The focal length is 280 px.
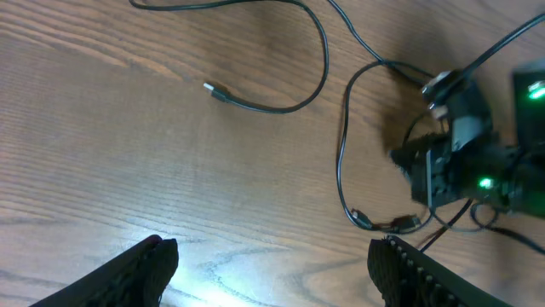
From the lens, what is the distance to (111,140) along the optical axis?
31.1 cm

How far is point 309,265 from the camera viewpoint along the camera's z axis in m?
0.363

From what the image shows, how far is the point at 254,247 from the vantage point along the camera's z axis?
0.347 meters

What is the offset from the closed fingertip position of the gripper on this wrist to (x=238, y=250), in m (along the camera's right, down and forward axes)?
(-0.043, 0.085, 0.247)

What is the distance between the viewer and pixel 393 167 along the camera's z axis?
394 mm

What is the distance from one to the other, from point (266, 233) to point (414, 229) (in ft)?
0.722

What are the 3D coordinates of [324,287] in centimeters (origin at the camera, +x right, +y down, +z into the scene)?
(6.6, 17.8, 36.8)

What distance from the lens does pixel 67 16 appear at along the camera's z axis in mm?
302

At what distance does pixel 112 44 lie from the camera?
31.2cm

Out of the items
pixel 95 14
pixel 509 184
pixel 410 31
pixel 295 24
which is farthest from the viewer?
pixel 410 31

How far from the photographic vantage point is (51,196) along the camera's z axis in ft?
0.972

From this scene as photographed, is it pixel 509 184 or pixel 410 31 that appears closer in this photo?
pixel 509 184

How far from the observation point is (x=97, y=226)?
12.05 inches

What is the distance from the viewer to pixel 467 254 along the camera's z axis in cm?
42.2

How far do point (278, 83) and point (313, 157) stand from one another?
4.19 inches

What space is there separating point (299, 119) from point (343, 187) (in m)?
0.109

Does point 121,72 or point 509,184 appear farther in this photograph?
point 121,72

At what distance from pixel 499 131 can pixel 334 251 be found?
334 millimetres

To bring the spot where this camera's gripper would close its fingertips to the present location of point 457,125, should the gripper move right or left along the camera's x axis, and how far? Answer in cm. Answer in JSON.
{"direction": "right", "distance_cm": 18.2}

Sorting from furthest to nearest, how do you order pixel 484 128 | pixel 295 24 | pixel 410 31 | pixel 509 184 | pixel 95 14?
pixel 410 31 > pixel 295 24 > pixel 95 14 > pixel 484 128 > pixel 509 184

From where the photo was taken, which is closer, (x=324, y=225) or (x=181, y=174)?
(x=181, y=174)

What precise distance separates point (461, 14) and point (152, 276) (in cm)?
53.9

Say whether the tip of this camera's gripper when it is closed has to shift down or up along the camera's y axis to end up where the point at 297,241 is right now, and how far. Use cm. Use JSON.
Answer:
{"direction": "down", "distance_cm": 8.0}

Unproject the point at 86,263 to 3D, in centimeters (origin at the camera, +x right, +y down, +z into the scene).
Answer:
(-20.9, 12.1, 30.3)

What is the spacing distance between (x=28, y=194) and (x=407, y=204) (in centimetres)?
46.8

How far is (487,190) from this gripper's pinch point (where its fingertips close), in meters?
0.237

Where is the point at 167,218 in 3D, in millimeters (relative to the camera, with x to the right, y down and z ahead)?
(-126, 76, 323)
